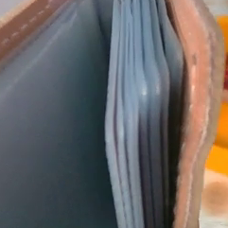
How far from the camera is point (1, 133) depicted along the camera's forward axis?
7.9 cm

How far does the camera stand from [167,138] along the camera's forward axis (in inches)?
2.78

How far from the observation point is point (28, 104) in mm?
82

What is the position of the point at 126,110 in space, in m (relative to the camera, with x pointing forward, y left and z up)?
(0.066, -0.002, 0.001)

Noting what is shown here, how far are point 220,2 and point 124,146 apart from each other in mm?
608

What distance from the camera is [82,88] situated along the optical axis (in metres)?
0.092

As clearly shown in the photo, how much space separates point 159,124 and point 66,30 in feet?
0.101

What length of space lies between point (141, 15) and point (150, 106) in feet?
0.068

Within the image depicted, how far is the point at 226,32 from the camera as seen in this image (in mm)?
492

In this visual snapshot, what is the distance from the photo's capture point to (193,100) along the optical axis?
7.2 centimetres

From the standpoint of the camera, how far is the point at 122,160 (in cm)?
6.8

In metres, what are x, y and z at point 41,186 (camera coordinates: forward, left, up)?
(0.089, 0.015, -0.015)

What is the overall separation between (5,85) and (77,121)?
20mm

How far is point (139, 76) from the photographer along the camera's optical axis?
0.222 ft

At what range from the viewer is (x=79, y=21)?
0.087 meters

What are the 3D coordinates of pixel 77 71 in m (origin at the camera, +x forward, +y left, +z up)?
(0.090, 0.008, 0.009)
